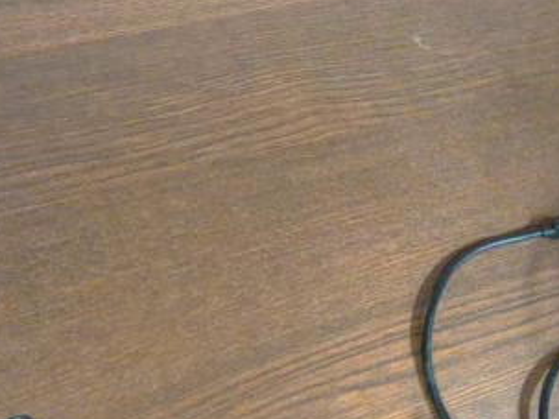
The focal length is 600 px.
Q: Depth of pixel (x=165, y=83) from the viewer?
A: 15.9 in
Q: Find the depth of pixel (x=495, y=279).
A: 14.8 in
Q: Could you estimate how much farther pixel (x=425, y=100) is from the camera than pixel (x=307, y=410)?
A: 3.4 in
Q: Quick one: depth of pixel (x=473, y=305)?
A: 14.5 in
